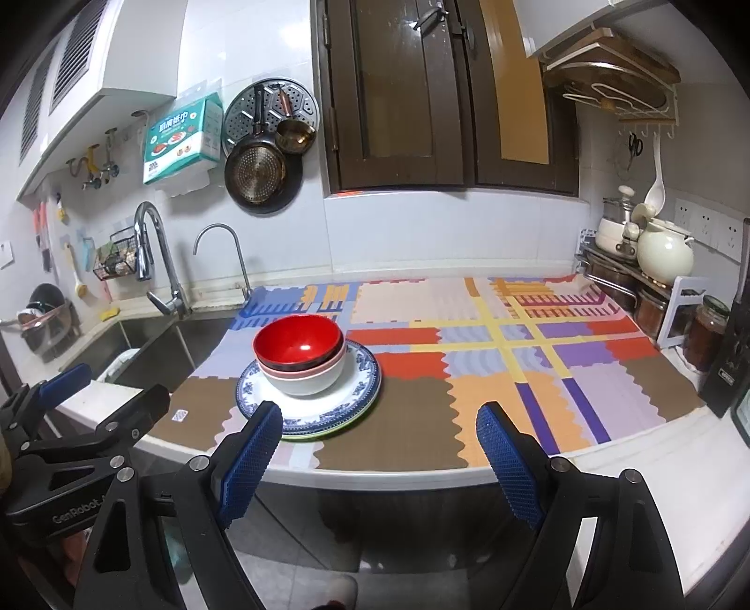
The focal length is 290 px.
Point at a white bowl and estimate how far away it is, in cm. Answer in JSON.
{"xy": [318, 382], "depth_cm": 34.6}
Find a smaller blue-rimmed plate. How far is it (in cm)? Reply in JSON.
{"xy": [316, 415], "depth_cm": 33.7}
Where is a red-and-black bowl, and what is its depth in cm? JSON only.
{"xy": [300, 341], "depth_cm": 40.9}
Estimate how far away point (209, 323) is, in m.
0.708
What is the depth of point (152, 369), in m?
0.596
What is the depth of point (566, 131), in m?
0.570
